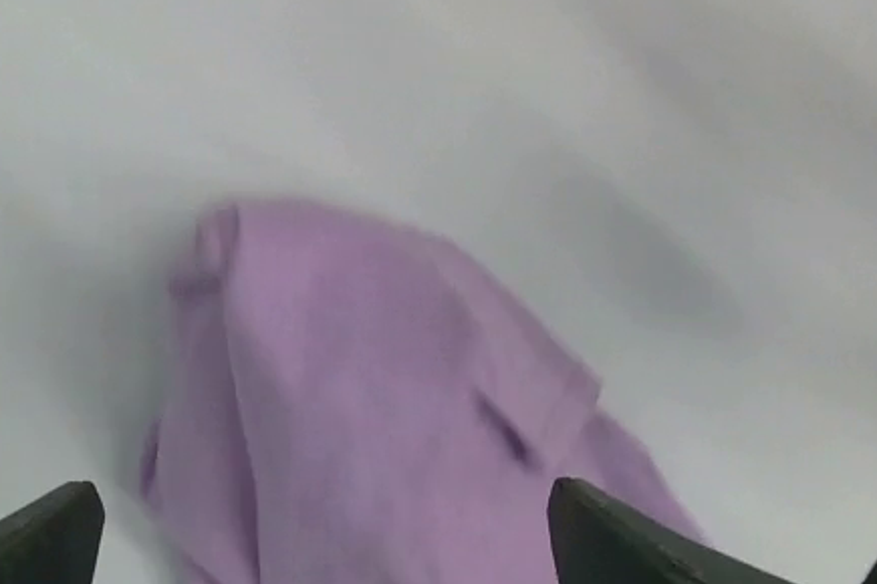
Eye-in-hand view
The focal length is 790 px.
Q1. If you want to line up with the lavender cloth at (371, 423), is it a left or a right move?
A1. right

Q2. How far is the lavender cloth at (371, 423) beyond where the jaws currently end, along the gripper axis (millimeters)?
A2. about 149 millimetres

